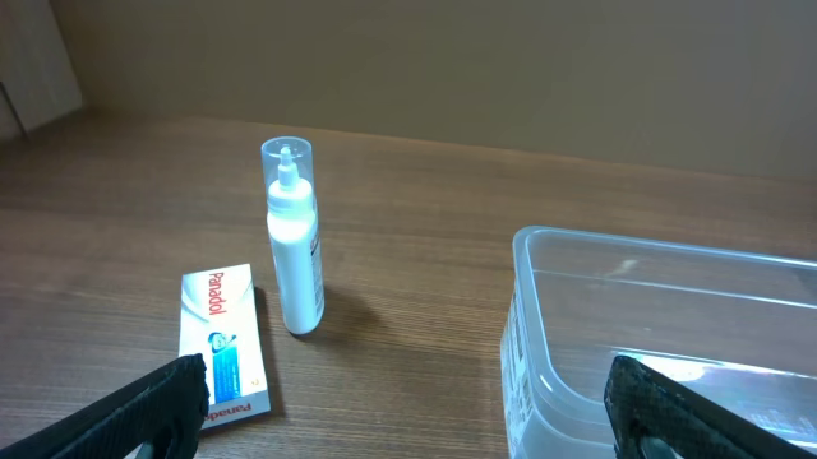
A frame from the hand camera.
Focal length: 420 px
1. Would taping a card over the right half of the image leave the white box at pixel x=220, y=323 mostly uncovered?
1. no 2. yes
2
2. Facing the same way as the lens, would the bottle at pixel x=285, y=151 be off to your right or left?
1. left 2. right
1
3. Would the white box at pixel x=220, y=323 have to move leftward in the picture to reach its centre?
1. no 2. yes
1
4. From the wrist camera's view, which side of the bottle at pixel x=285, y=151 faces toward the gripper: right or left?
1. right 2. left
1
